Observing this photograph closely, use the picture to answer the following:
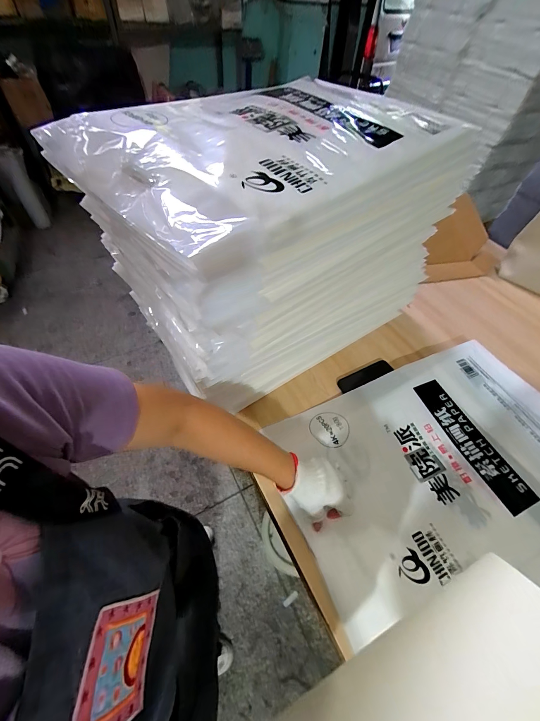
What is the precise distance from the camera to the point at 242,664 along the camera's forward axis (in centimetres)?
96.7

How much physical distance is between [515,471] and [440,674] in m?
0.449

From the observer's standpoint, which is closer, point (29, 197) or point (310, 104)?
point (310, 104)

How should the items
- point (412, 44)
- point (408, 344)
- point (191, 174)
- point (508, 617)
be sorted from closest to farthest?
point (508, 617) < point (191, 174) < point (408, 344) < point (412, 44)

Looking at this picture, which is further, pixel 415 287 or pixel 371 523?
pixel 415 287

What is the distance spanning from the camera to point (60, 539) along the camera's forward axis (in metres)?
0.202

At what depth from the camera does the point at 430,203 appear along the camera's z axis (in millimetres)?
538

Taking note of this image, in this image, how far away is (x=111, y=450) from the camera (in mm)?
288

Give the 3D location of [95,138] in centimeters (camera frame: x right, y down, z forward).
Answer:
(-24.6, -31.4, 41.7)

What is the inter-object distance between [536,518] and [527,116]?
232.8 centimetres

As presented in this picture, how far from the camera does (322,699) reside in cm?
32.2

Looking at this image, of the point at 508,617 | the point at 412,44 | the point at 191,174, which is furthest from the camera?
the point at 412,44

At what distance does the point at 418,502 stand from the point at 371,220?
1.595 feet

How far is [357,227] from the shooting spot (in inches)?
16.40

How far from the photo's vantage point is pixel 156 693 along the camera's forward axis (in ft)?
0.857

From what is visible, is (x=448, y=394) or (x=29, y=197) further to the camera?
(x=29, y=197)

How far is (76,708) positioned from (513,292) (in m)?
1.234

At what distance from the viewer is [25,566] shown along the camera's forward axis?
0.600ft

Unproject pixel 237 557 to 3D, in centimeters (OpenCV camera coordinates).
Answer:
(-12.6, 77.2, 115.7)

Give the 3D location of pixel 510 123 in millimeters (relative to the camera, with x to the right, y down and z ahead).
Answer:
(1416, -1391, 1735)

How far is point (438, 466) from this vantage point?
1.892 feet

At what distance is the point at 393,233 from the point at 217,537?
123.3 centimetres

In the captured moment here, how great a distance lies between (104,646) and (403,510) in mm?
473
